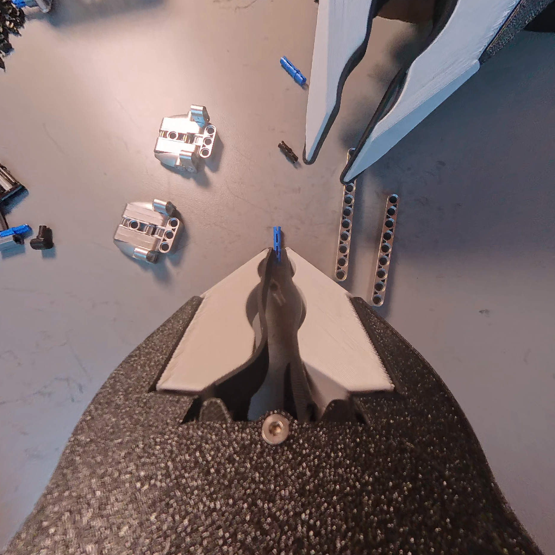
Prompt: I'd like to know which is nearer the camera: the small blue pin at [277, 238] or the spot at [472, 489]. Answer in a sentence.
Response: Comparing the small blue pin at [277, 238] and the spot at [472, 489], the smaller distance from the camera belongs to the spot at [472, 489].

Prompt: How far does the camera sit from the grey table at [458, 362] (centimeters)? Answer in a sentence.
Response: The estimated depth of the grey table at [458, 362] from the camera is 14.3cm.

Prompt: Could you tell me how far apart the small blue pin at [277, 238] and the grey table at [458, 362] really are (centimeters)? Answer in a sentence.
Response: The 3D distance between the small blue pin at [277, 238] and the grey table at [458, 362] comes to 13.2cm.

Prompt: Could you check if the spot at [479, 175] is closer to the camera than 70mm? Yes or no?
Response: No

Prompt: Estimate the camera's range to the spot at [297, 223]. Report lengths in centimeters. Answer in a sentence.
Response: In this image, the depth of the spot at [297, 223] is roughly 15.8cm.

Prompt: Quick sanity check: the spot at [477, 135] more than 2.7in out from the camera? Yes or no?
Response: Yes

